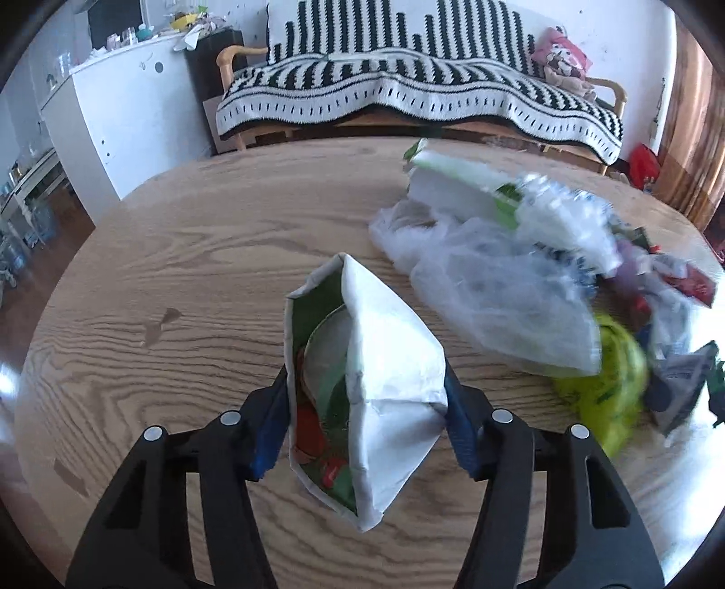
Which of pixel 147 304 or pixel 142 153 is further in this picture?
pixel 142 153

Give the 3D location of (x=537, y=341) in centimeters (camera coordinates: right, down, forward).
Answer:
(7.9, 2.2, 10.7)

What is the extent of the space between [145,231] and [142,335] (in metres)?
0.16

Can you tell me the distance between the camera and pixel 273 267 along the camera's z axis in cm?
19.5

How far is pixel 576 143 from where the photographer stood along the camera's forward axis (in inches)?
28.09

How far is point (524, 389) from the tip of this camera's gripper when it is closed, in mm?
93

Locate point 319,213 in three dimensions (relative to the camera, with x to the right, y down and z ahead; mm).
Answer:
(-38, -69, 230)

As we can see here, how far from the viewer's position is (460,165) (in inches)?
7.29

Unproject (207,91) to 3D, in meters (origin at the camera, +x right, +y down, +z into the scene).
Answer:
(-0.885, -1.151, 1.085)

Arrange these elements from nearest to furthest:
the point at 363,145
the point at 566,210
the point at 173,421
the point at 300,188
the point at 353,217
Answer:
the point at 566,210, the point at 173,421, the point at 353,217, the point at 300,188, the point at 363,145

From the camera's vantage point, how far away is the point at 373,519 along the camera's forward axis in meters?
0.07

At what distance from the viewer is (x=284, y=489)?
0.11m

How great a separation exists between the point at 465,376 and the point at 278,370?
0.10 m

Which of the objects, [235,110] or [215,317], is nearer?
[215,317]

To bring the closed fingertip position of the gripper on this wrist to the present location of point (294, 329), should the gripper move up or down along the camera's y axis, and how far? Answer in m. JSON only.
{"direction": "up", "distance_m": 0.022}

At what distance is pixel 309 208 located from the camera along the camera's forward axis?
9.27 inches

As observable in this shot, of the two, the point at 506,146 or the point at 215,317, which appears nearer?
the point at 215,317

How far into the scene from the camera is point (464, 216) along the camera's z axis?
6.78 inches

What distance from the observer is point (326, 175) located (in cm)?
27.0

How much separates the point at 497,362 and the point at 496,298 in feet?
0.14

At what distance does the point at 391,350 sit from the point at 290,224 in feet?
0.57

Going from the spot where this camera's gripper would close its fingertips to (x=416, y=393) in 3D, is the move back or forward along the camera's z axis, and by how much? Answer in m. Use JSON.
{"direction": "back", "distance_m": 0.046}

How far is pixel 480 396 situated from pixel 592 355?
62mm

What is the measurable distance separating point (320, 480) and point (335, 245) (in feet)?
0.52

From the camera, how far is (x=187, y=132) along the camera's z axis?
1.11 meters

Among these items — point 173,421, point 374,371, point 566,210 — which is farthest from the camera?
point 173,421

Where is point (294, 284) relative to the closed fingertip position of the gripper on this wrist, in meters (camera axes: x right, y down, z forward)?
(-0.046, -0.041, 0.053)
